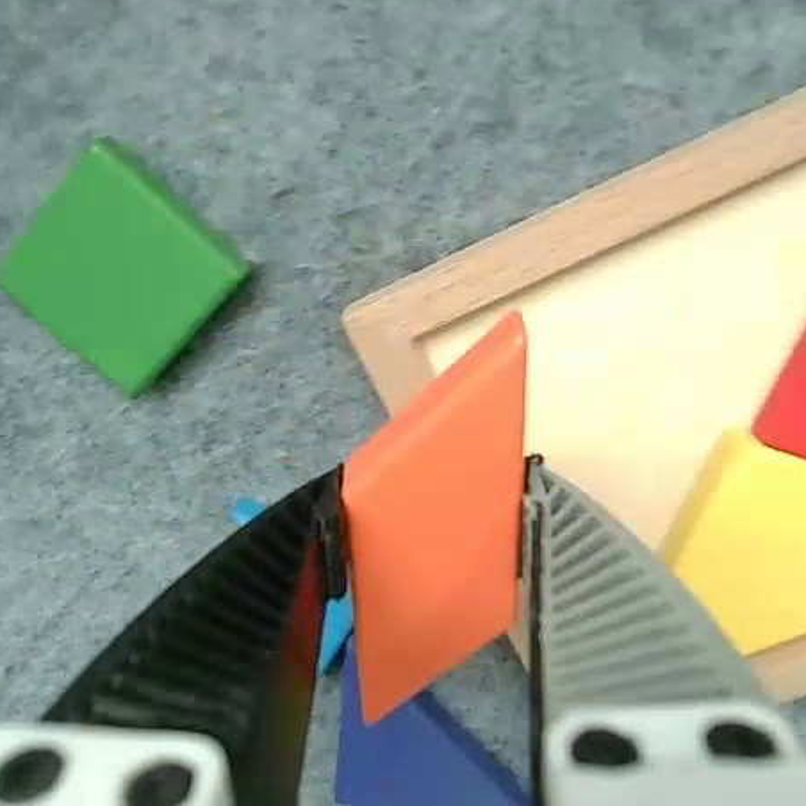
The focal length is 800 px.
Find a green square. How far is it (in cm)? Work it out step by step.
Pixel: (120, 266)
Opposite edges: (43, 201), (195, 336)
Size in the image = sqrt((195 - 43)^2 + (336 - 201)^2) = 203 px
Actual size: about 3.6 cm
Depth = focal length * actual size / size in the image = 800 * 3.6 / 203 = 14.2 cm
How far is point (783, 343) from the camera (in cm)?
15.7
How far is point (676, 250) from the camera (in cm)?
15.2
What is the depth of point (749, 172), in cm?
14.0
